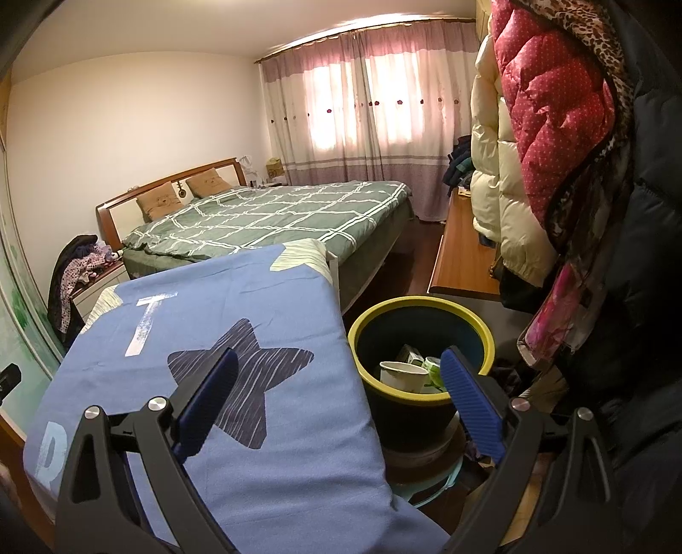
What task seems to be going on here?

The gripper seems to be tidying up by putting rubbish into a bin.

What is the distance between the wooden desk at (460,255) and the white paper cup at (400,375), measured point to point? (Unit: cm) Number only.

65.7

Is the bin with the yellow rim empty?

No, there are some items inside it, including a white cup.

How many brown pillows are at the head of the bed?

There are two brown pillows at the head of the bed.

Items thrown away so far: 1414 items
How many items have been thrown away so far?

1414 items

